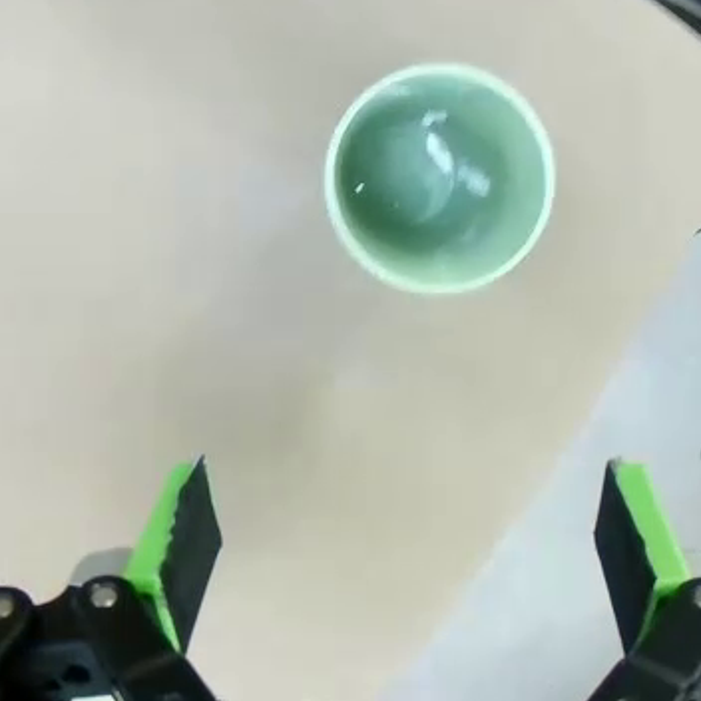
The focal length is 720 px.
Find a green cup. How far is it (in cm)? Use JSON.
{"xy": [439, 156], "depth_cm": 42.0}
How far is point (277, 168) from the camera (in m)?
0.424
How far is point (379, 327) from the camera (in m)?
0.442
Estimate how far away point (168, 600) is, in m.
0.106
